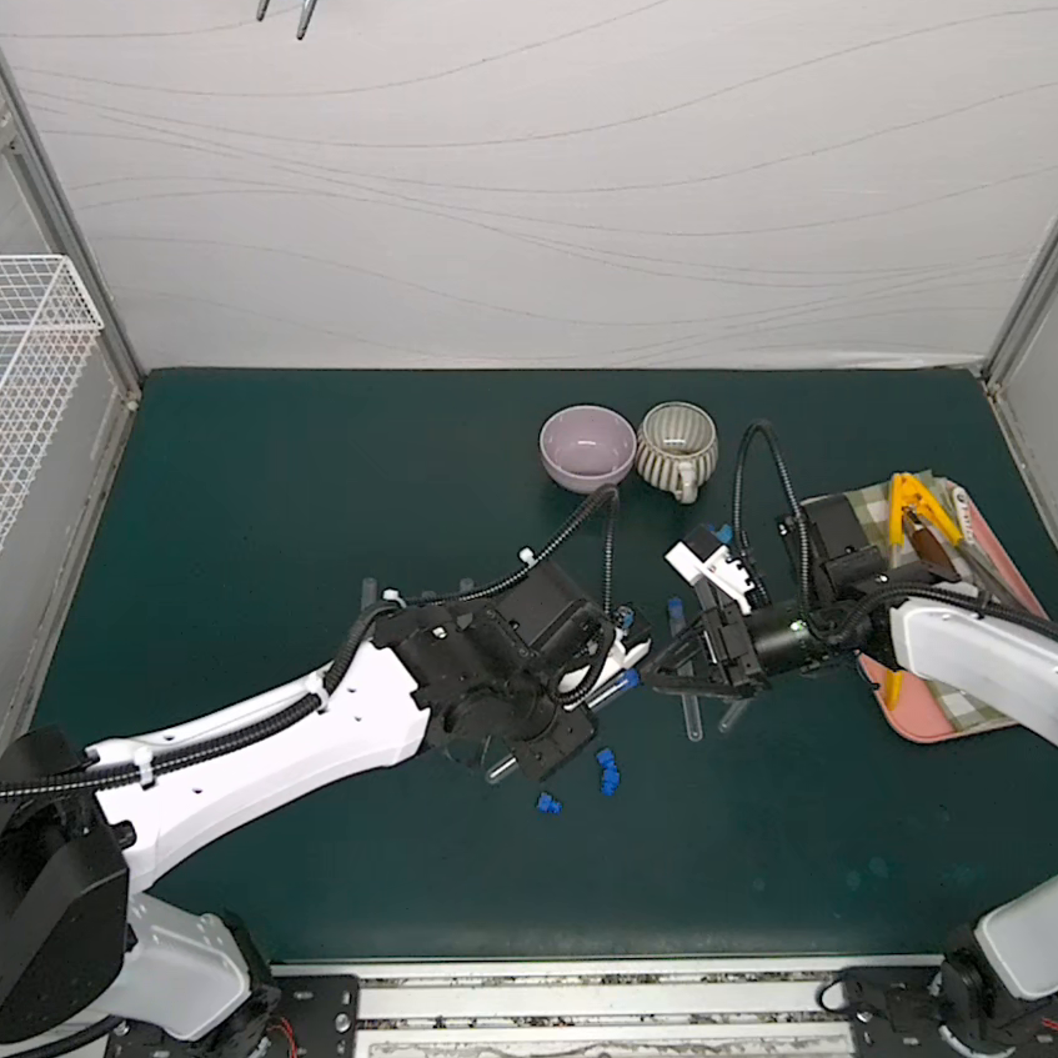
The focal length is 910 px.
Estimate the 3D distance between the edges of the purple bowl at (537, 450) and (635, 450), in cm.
11.7
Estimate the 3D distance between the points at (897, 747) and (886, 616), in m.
0.330
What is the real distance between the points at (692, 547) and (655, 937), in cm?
33.9
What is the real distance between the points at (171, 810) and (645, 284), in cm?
89.8
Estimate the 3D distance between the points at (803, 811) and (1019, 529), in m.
0.462
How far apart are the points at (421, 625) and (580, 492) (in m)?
0.526
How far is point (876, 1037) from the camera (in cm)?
74.1
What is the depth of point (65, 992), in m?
0.431
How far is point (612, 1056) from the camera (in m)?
0.740
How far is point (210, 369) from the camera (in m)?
1.264
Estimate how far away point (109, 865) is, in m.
0.412
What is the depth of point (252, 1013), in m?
0.647
